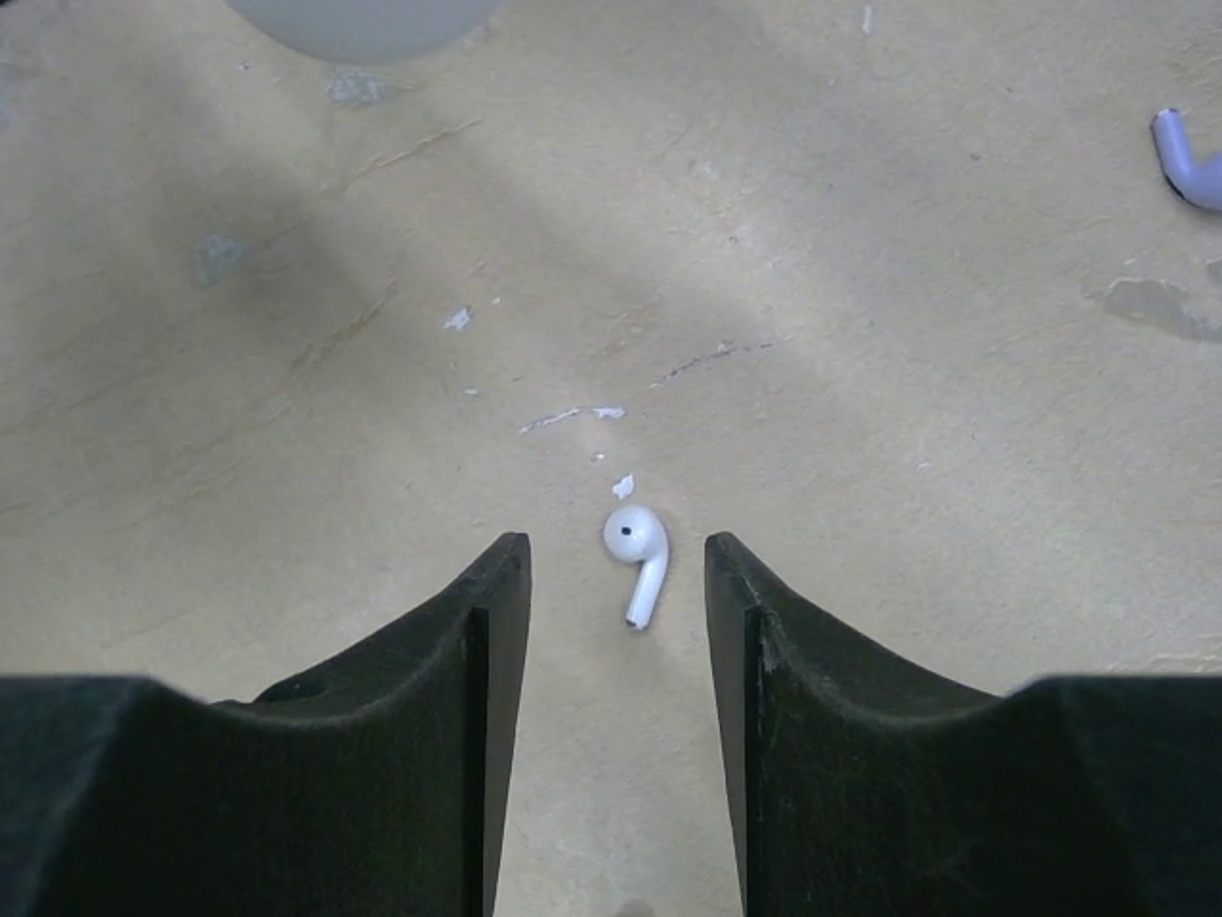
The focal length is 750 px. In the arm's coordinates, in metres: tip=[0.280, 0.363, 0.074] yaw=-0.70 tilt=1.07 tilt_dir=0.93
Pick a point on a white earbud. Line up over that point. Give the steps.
White earbud: pixel (634, 533)
Where the gripper would land: (645, 562)
Gap right in the picture ≈ -0.002 m
Gap up in the picture ≈ 0.007 m
Picture right, in the arm's axes = (cos(yaw), sin(yaw)) = (cos(-0.70), sin(-0.70)) = (0.765, -0.644)
Picture up, in the arm's axes = (-sin(yaw), cos(yaw)) = (0.644, 0.765)
Move = gap right * picture right + gap up * picture up = -0.002 * (0.765, -0.644) + 0.007 * (0.644, 0.765) = (0.003, 0.007) m
Goal = tip + move = (0.280, 0.363) + (0.003, 0.007) = (0.283, 0.370) m
Distance to move = sqrt(0.003^2 + 0.007^2) = 0.008 m
Already lined up (within 0.02 m)? 0.008 < 0.02, so yes
